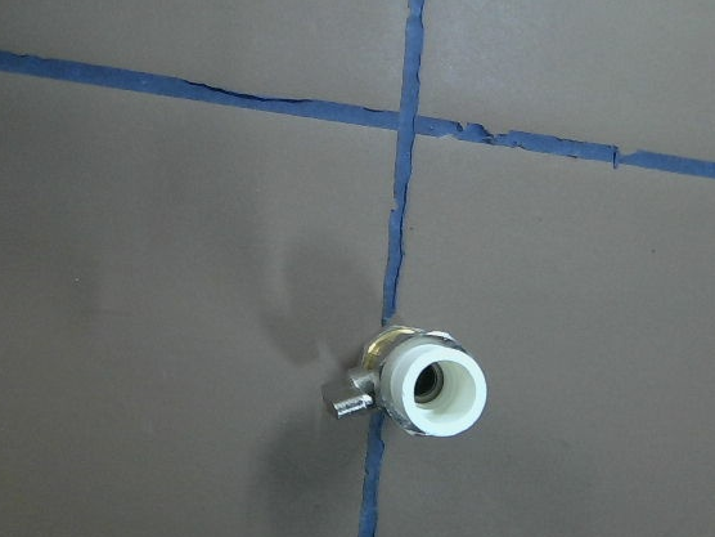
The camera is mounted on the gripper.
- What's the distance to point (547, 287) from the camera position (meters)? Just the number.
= 0.333
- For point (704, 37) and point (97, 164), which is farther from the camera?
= point (704, 37)
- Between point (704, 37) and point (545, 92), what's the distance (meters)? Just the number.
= 0.111
